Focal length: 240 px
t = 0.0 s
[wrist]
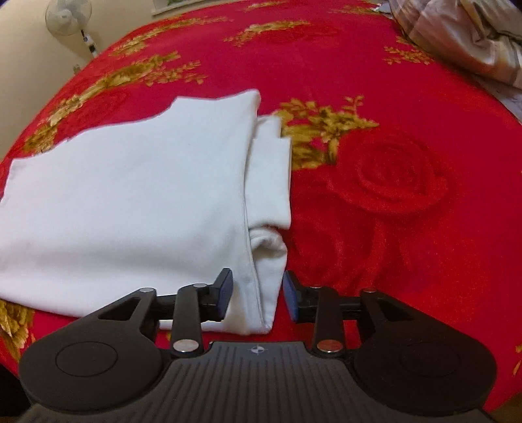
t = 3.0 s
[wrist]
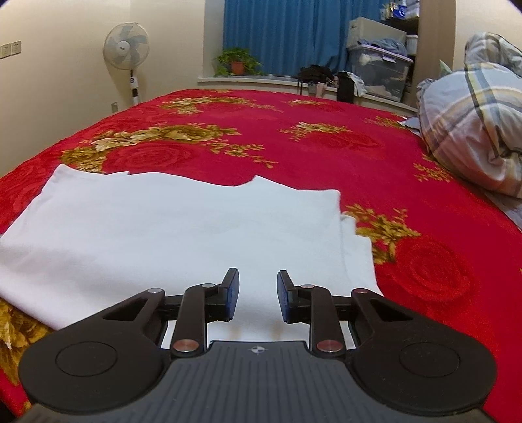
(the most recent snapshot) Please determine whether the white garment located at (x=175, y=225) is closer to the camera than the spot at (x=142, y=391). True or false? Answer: False
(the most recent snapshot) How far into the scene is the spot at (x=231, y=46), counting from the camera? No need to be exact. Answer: It's 2.15 m away.
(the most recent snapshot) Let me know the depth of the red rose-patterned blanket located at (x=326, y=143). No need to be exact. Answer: Its depth is about 0.64 m.
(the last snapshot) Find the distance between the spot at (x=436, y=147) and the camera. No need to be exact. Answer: About 0.65 m.
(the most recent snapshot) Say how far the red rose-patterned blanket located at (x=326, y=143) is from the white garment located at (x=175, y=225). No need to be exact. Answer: Close to 0.52 m.
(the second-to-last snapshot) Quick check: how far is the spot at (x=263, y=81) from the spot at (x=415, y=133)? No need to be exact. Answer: ~0.24 m
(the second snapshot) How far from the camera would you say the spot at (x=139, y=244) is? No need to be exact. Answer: Estimated at 0.21 m.
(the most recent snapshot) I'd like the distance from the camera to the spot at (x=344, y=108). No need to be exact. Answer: Roughly 1.22 m from the viewpoint.
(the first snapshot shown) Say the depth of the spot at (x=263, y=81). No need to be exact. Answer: I'd estimate 0.35 m.
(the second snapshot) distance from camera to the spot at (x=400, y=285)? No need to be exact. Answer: The depth is 0.24 m.
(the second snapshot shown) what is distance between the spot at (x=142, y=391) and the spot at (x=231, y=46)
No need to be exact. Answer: roughly 2.83 m
